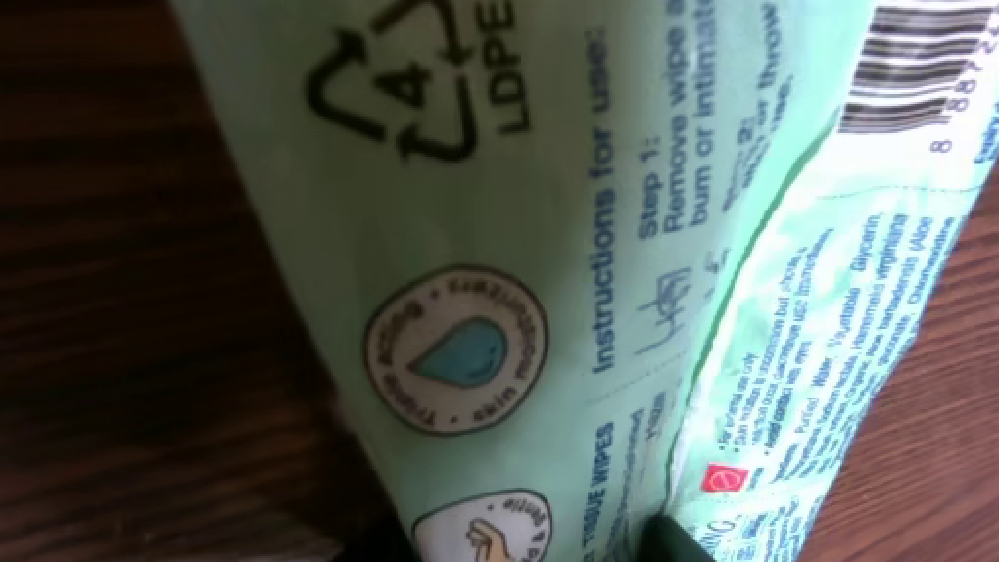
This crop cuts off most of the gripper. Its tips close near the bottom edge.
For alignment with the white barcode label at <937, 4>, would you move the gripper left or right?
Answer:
right
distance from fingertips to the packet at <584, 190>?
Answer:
about 2.3 in
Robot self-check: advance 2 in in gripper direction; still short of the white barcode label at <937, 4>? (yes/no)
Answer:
no
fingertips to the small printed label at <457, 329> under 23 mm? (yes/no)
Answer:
no
